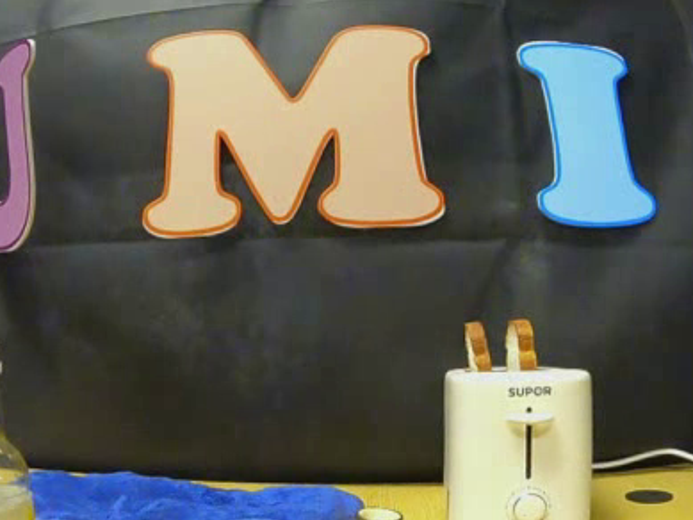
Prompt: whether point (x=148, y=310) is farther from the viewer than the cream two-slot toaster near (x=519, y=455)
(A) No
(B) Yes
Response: B

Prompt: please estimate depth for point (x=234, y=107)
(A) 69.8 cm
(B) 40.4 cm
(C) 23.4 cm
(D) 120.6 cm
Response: A

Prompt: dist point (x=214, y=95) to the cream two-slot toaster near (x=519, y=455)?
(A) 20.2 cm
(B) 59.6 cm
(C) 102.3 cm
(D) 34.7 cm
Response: B

